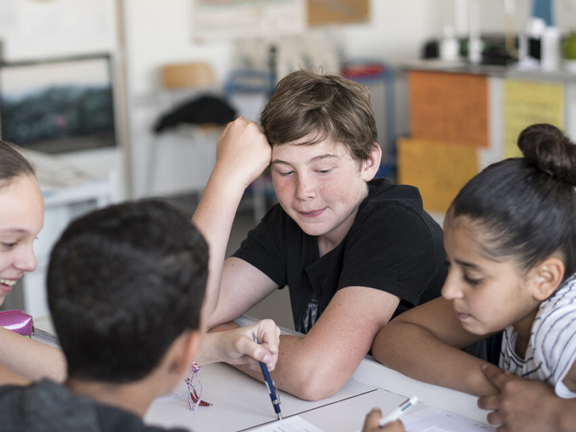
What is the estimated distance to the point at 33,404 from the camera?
0.79 metres

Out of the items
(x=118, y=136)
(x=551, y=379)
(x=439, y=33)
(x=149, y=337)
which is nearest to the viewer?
(x=149, y=337)

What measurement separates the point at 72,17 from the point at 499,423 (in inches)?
173

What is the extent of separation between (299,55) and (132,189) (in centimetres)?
141

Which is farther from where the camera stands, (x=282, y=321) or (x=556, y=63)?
(x=556, y=63)

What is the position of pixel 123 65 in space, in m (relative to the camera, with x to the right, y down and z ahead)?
(-1.01, -0.93, 5.28)

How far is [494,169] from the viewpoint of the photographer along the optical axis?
1193 mm

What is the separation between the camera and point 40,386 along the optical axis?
80 centimetres

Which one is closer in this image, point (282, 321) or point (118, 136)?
point (282, 321)

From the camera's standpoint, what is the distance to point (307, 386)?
1318mm

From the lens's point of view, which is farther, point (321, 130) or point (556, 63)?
point (556, 63)

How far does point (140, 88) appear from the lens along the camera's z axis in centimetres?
535

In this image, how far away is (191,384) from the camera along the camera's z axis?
1.36 m

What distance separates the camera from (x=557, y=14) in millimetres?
5831

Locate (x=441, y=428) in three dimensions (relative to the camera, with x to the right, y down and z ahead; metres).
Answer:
(0.21, 0.29, 1.20)

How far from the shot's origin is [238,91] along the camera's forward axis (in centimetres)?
554

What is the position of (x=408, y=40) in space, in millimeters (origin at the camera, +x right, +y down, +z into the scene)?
(915, -1331, 6595)

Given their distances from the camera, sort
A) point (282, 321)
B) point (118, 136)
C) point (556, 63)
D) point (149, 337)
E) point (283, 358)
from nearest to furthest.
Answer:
point (149, 337)
point (283, 358)
point (282, 321)
point (556, 63)
point (118, 136)

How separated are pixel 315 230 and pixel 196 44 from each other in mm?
4145

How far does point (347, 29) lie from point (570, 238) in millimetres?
5194

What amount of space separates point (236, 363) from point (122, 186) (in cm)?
416

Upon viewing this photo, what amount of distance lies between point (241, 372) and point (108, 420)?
2.19 feet

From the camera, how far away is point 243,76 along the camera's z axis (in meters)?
5.53
